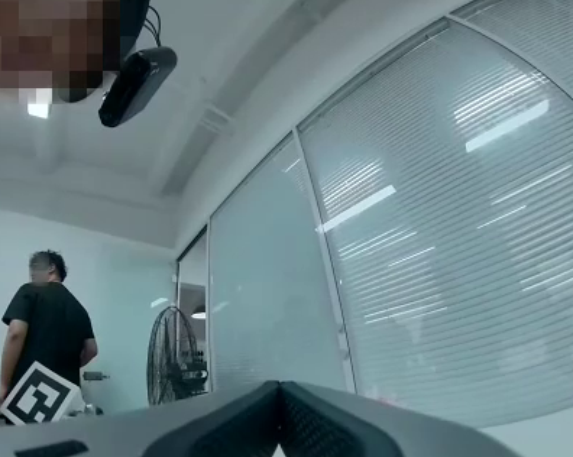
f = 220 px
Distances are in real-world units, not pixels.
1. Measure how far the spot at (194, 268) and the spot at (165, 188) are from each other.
4.9 feet
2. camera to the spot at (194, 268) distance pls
7.0 feet
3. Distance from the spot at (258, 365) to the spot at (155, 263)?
6.2 feet
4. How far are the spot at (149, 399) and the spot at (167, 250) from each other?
5.8 feet
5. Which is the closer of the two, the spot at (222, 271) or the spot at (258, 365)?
the spot at (258, 365)
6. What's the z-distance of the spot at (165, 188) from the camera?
9.6 feet
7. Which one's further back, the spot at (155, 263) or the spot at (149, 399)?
the spot at (155, 263)
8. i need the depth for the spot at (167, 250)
8.0 feet
